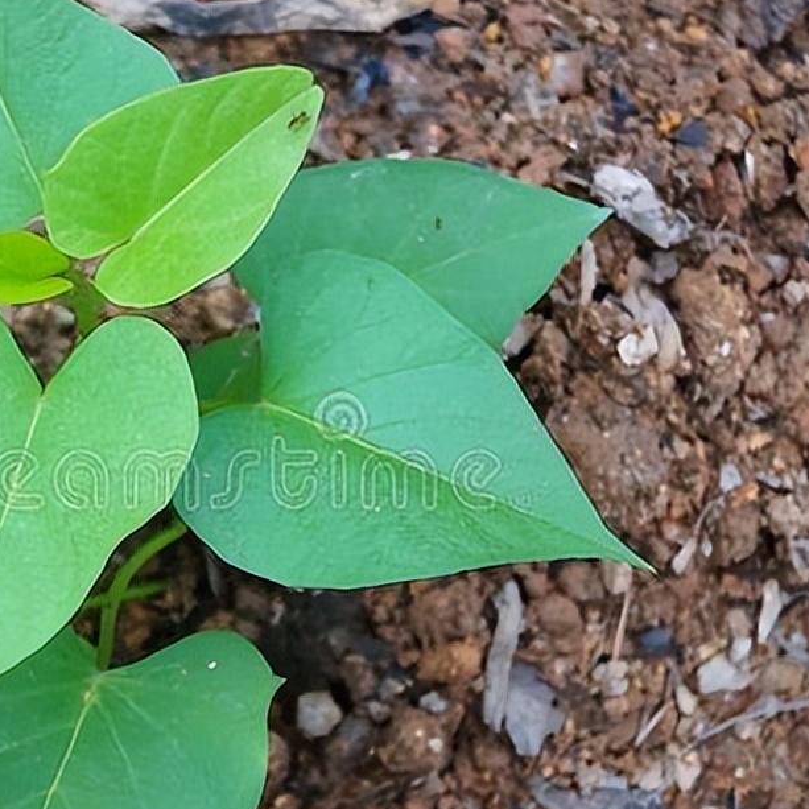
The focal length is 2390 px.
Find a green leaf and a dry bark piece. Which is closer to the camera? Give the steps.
Green leaf: at (380, 444), depth ≈ 43.8 cm
Dry bark piece: at (289, 11), depth ≈ 55.9 cm
Compare the depths: 43.8 < 55.9
Closer: green leaf
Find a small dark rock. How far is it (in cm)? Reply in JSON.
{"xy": [599, 807], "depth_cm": 54.8}
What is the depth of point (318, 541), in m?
0.438
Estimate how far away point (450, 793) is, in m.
0.546
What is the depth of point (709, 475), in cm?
55.0
